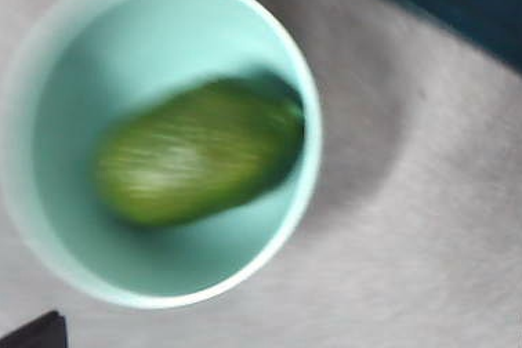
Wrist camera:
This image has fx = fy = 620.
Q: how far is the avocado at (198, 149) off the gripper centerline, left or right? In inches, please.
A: It's 1.4 inches to the left.
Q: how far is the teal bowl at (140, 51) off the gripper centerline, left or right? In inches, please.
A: It's 2.6 inches to the left.
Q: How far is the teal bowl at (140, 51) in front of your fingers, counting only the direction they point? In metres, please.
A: Around 0.156 metres forward.
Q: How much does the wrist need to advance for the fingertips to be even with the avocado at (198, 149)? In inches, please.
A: Something like 4.5 inches.
